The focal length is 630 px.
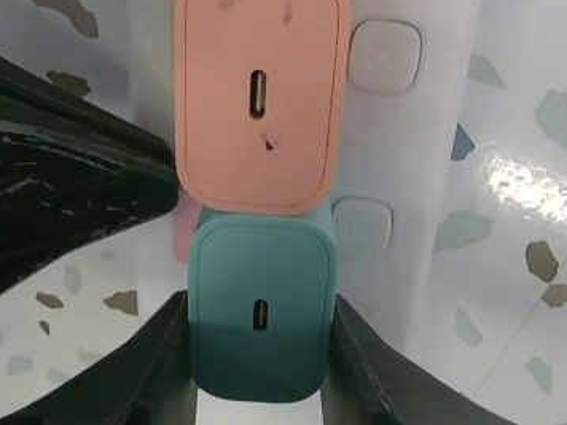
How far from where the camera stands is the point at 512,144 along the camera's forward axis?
0.171 m

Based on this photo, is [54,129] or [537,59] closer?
[54,129]

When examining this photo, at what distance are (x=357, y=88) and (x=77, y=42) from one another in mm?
88

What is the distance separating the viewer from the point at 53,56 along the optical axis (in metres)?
0.182

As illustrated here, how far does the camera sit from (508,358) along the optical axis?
0.199 meters

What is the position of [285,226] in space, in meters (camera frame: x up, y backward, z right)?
(-0.003, -0.111, 0.000)

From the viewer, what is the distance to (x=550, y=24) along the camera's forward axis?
15.8cm

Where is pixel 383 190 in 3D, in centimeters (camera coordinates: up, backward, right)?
(0.5, -14.8, 2.3)

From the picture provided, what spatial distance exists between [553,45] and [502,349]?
9.3 cm

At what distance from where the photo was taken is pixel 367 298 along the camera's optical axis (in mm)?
161

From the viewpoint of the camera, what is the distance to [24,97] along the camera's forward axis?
0.389 ft

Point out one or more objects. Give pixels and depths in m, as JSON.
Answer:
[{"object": "socket", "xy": [432, 144], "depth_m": 0.143}, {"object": "salmon plug", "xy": [261, 80], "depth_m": 0.100}, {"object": "teal plug", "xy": [258, 279], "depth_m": 0.115}]

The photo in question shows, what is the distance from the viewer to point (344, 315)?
12.5cm

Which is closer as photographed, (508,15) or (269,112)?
(269,112)

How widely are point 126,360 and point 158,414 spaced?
0.013 meters

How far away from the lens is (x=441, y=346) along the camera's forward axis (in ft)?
0.660

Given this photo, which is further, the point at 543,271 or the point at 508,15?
the point at 543,271

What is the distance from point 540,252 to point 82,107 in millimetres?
132
